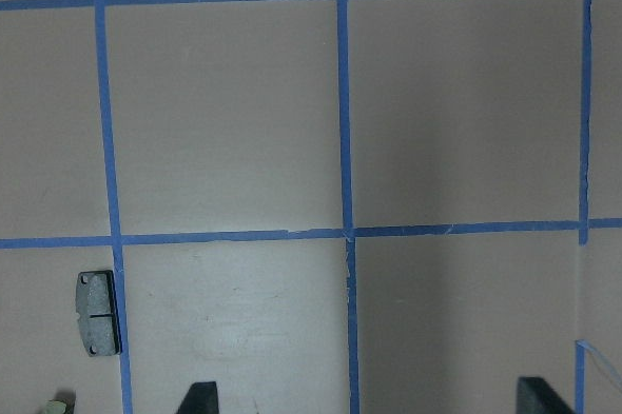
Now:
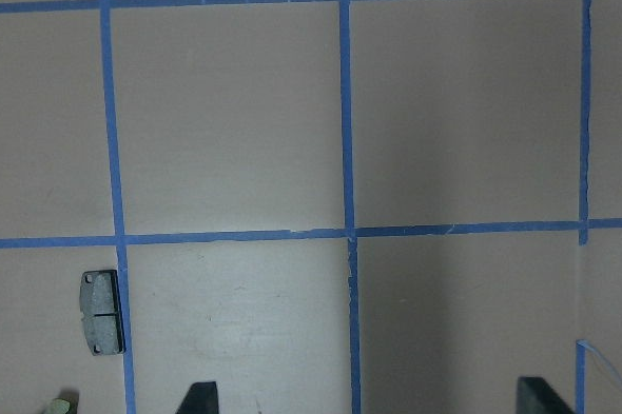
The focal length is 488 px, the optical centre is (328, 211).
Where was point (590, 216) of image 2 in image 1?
[590, 216]
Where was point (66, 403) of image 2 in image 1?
[63, 405]
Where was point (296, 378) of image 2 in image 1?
[294, 379]
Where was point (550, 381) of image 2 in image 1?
[550, 382]
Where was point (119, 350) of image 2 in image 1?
[116, 351]
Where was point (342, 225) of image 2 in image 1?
[340, 225]
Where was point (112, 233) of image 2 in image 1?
[108, 233]
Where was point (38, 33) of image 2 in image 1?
[32, 31]
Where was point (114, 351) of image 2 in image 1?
[110, 352]
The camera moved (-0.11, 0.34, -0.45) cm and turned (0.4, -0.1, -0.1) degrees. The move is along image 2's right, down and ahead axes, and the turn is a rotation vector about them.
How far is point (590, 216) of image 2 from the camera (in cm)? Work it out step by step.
Same point in image 1: (590, 216)
Lens distortion: small
With the camera's turn undone = (590, 216) rotated by (-0.4, 0.1, 0.1) degrees = (591, 220)
Parallax in y = 220 - 216 = 4 px, too small to triangulate
Depth by eye ≈ 51.0 cm
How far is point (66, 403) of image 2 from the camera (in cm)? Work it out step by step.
Same point in image 1: (63, 405)
Lens distortion: small
With the camera's turn undone = (63, 405) rotated by (-0.4, 0.1, 0.1) degrees = (63, 408)
Parallax in y = 408 - 403 = 5 px, too small to triangulate
Depth by eye ≈ 51.2 cm
